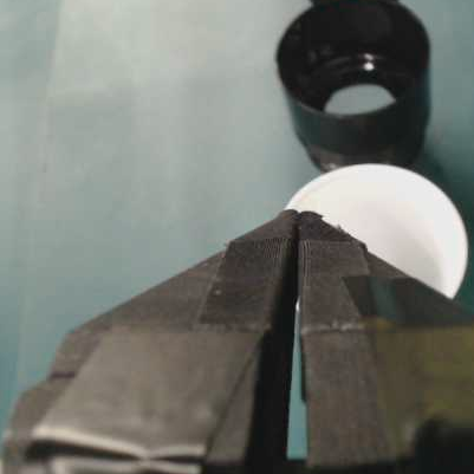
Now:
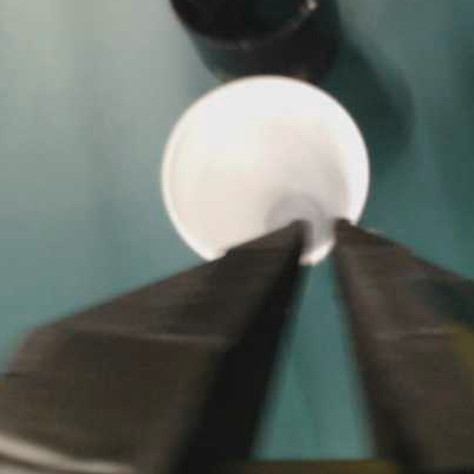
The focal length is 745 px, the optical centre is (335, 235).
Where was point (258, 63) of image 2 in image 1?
[356, 133]
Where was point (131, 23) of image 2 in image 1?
[238, 102]
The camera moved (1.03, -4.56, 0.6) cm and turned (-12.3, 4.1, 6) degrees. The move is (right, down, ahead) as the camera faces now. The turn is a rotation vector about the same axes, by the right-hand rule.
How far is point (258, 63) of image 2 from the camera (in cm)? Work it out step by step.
In image 1: (356, 133)
Lens distortion: small
With the camera's turn undone = (356, 133) rotated by (12.3, -4.1, -6) degrees = (282, -36)
Disparity in y = -36 − 63 = -99 px
Pixels from centre = -36 − 235 = -271 px
Depth = (focal length × move down − pixels from centre × move ahead) / disparity = (745 × (-4.56) − (-271) × 0.6) / (-99) = (-3397.2 − (-162.6)) / (-99) = -3234.6 / (-99) = 32.7 cm
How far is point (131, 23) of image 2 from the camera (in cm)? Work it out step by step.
In image 1: (238, 102)
Lens distortion: small
With the camera's turn undone = (238, 102) rotated by (12.3, -4.1, -6) degrees = (152, -60)
Disparity in y = -60 − 23 = -83 px
Pixels from centre = -60 − 235 = -295 px
Depth = (focal length × move down − pixels from centre × move ahead) / disparity = (745 × (-4.56) − (-295) × 0.6) / (-83) = (-3397.2 − (-177)) / (-83) = -3220.2 / (-83) = 38.8 cm
